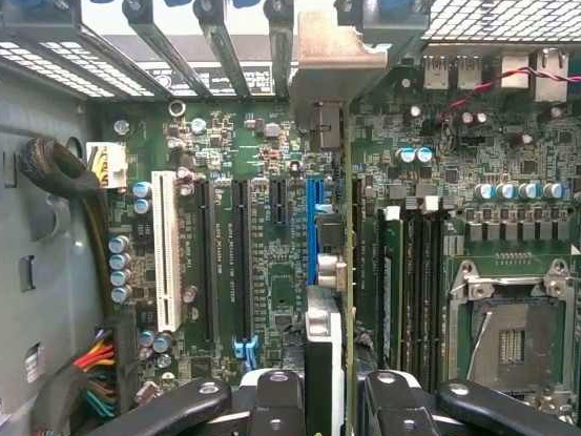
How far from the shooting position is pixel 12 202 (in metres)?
0.166

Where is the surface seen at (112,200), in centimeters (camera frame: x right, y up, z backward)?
(-9.8, 1.0, -23.2)

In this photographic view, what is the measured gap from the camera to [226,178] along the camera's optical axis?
0.232m

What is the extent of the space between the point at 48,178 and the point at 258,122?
10.6 cm

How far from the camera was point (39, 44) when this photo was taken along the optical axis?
5.30 inches

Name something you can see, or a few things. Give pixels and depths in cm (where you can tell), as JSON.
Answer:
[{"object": "bare motherboard", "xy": [275, 256], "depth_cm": 23.5}, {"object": "gpu", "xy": [324, 355]}]

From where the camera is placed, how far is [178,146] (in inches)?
8.71

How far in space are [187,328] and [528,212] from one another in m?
0.208

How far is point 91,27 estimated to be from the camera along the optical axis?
0.129 meters

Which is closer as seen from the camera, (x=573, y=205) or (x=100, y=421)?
(x=100, y=421)

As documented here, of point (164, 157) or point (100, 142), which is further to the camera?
point (164, 157)

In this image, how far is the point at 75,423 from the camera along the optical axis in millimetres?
192

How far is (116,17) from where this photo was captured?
0.421ft

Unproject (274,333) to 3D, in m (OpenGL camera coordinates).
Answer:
(-0.009, -0.066, -0.238)

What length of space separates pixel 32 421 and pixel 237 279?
0.361ft

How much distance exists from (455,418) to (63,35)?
0.493 ft

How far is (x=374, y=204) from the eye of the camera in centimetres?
23.3
